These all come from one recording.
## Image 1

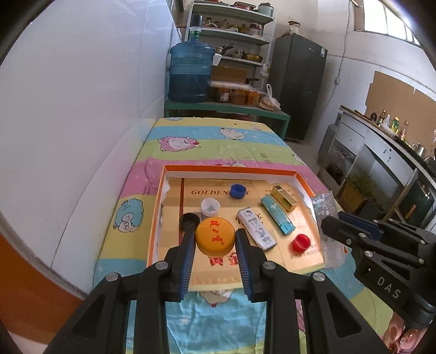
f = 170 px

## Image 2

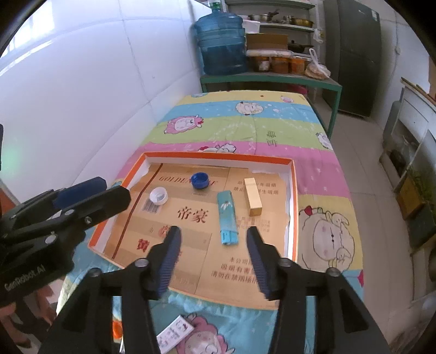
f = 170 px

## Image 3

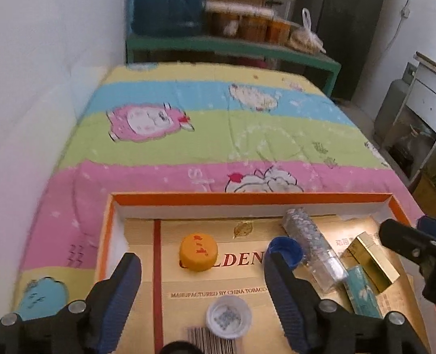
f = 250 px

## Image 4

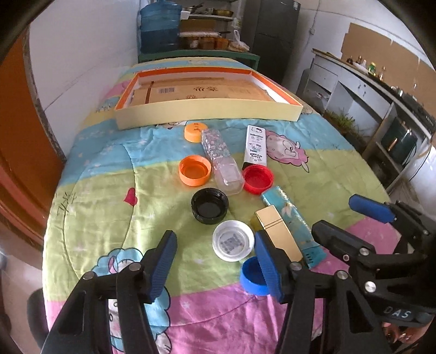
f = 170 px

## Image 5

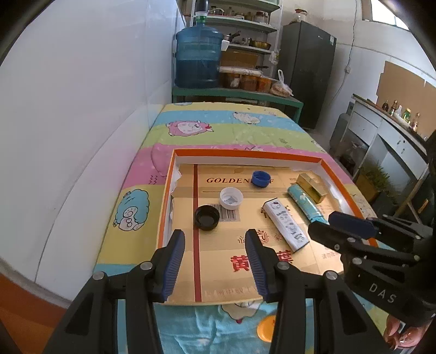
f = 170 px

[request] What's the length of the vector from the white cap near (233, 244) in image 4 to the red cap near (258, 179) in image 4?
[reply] The 3D distance between the white cap near (233, 244) in image 4 and the red cap near (258, 179) in image 4 comes to 7.0 centimetres.
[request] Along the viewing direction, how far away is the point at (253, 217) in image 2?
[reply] The distance between the lens and the point at (253, 217) in image 2 is 23.6 centimetres.
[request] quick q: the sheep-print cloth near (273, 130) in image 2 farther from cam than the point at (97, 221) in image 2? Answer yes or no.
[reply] yes
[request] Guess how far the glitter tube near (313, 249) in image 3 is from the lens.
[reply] The range from the camera to the glitter tube near (313, 249) in image 3 is 18.6 centimetres.
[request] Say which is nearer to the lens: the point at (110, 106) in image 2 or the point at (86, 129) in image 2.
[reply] Between the point at (110, 106) in image 2 and the point at (86, 129) in image 2, the one more in the foreground is the point at (86, 129) in image 2.
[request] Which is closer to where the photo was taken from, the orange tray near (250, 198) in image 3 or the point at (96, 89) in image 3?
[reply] Weighing the orange tray near (250, 198) in image 3 against the point at (96, 89) in image 3 for camera distance, the nearer is the orange tray near (250, 198) in image 3.
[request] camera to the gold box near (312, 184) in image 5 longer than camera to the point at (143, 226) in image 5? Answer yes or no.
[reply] yes
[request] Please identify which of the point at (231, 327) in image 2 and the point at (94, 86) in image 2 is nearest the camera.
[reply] Of the point at (231, 327) in image 2 and the point at (94, 86) in image 2, the one in front from the camera's view is the point at (231, 327) in image 2.
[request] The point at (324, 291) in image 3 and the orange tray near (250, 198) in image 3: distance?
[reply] In the real scene, the point at (324, 291) in image 3 and the orange tray near (250, 198) in image 3 are separated by 10.1 centimetres, point to point.
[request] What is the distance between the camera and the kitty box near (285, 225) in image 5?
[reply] By my estimate, the kitty box near (285, 225) in image 5 is 19.4 centimetres from the camera.
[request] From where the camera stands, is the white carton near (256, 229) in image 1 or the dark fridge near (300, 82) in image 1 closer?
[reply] In the depth comparison of the white carton near (256, 229) in image 1 and the dark fridge near (300, 82) in image 1, the closer one is the white carton.
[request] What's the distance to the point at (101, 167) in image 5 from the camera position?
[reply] The point at (101, 167) in image 5 is at a depth of 18.9 centimetres.
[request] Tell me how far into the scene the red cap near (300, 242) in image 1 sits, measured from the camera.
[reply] The z-distance from the camera to the red cap near (300, 242) in image 1 is 24.0 centimetres.
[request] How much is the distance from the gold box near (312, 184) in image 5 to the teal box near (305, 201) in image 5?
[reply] The real-world distance between the gold box near (312, 184) in image 5 and the teal box near (305, 201) in image 5 is approximately 4.8 centimetres.
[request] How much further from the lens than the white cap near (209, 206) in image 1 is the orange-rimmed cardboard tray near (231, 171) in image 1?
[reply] From the camera, the orange-rimmed cardboard tray near (231, 171) in image 1 is more distant than the white cap near (209, 206) in image 1 by 7.7 centimetres.
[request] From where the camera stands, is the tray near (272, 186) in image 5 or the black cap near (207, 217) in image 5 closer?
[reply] Weighing the tray near (272, 186) in image 5 against the black cap near (207, 217) in image 5 for camera distance, the nearer is the black cap.
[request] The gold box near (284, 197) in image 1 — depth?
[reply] From where the picture was taken, the gold box near (284, 197) in image 1 is about 30.4 centimetres away.
